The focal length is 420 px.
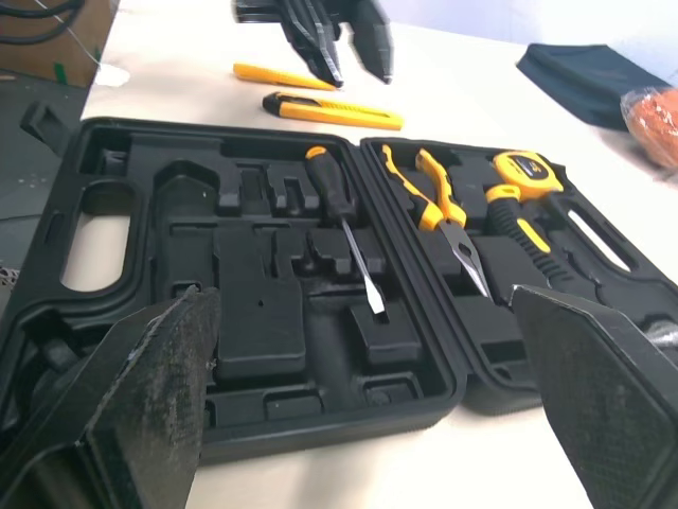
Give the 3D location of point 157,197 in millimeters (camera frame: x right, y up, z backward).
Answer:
(-110, 34, -255)

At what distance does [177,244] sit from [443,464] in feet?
0.57

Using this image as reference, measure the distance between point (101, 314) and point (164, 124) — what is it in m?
0.16

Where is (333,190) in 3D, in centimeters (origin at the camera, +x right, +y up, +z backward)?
(-0.4, 4.3, -28.0)

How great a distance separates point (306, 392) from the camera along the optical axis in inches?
7.33

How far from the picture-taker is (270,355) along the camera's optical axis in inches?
7.27

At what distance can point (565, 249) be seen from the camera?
0.948ft

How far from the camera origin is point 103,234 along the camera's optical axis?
0.23 m

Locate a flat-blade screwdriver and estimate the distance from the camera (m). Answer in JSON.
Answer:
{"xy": [329, 192], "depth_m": 0.279}

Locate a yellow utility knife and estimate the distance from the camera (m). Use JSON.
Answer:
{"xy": [329, 109], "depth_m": 0.405}

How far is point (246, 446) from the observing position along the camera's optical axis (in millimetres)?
153

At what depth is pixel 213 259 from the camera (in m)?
0.23

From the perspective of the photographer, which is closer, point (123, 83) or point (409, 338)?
point (409, 338)

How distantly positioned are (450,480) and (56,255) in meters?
0.20

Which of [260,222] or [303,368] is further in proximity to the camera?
[260,222]

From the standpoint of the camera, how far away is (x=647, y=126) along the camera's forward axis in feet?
1.62

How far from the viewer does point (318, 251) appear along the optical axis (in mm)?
239

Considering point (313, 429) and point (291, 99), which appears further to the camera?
point (291, 99)

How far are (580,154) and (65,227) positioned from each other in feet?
1.72
